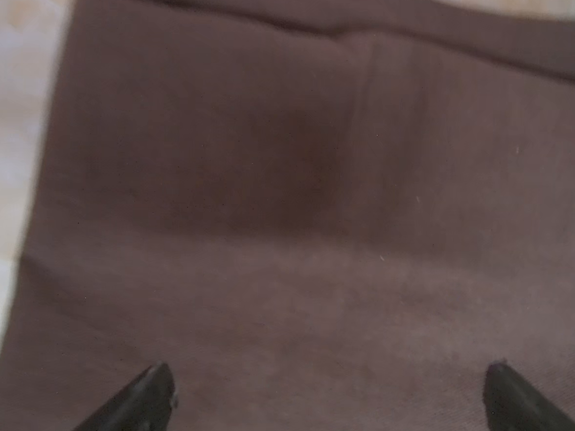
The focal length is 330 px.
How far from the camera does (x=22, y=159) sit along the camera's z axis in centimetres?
20.6

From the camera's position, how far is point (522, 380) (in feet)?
0.265

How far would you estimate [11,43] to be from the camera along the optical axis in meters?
0.208

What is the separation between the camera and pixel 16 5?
0.209 meters

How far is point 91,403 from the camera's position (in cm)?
19.9

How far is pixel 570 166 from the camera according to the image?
14.7 centimetres

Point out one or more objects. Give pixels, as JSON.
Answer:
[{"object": "cloth", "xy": [309, 186]}]

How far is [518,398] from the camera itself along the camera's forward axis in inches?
2.98

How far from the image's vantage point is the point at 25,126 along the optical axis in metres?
0.207
